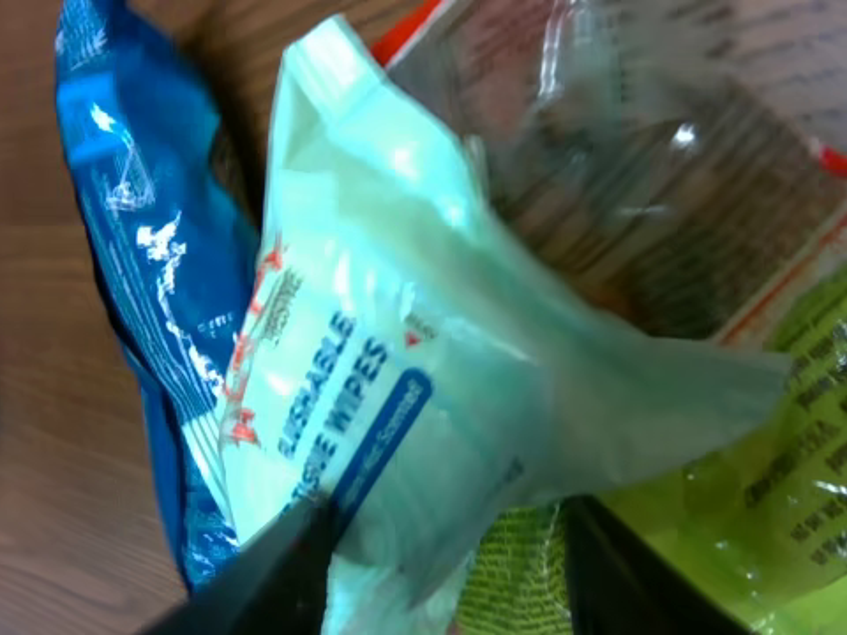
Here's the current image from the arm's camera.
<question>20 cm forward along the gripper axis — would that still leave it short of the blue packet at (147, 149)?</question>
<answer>No</answer>
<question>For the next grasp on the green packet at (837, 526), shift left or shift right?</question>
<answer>Right</answer>
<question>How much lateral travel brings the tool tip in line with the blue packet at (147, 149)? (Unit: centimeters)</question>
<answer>Left 7.6 cm</answer>
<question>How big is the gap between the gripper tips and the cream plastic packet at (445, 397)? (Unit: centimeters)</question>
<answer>About 3.0 cm</answer>
